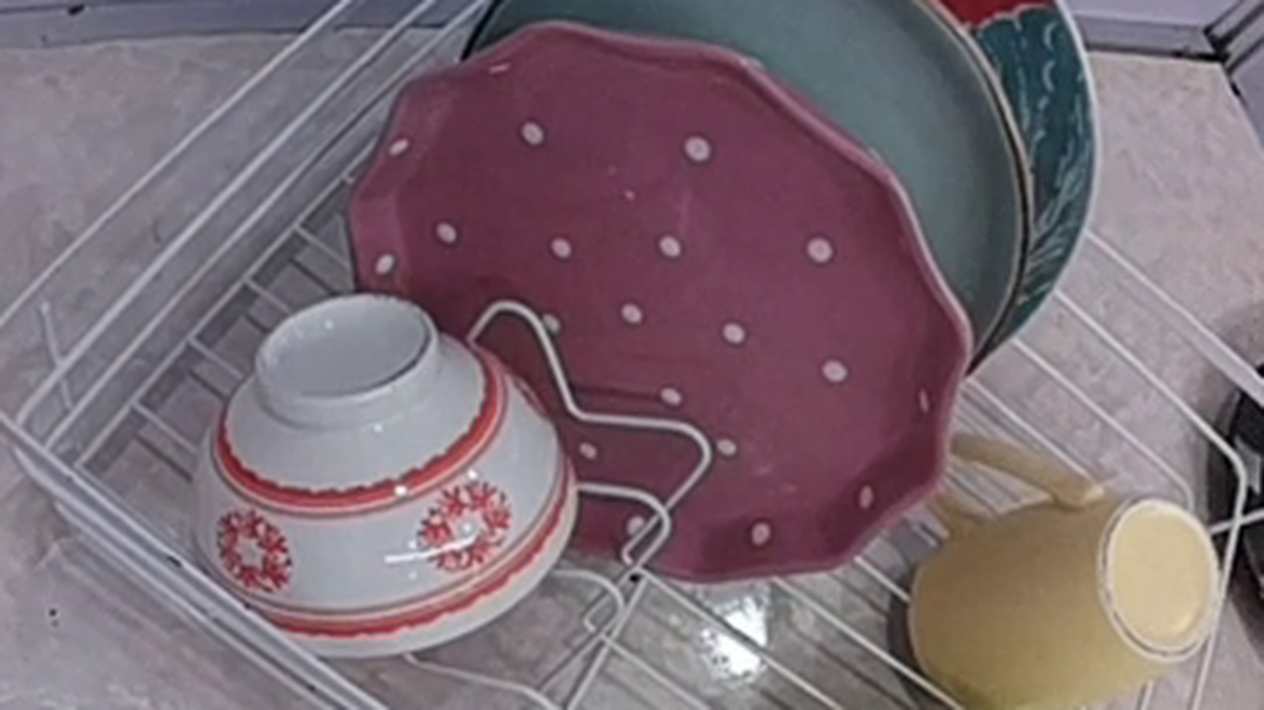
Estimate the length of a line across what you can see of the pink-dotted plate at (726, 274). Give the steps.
Physical size ≈ 18.3 cm
Edges: (459, 67), (913, 504)
Size in pixels = √((913 − 459)² + (504 − 67)²) = 630 px
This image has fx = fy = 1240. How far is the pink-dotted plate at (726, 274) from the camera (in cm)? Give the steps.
Depth = focal length × physical size ÷ size in pixels = 1240 × 18.3 ÷ 630 = 36.0 cm
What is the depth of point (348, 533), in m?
0.299
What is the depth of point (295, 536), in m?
0.300
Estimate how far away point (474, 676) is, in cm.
40.4
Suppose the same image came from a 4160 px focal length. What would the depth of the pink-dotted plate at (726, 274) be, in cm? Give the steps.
Depth = focal length × physical size ÷ size in pixels = 4160 × 18.3 ÷ 630 = 120.8 cm
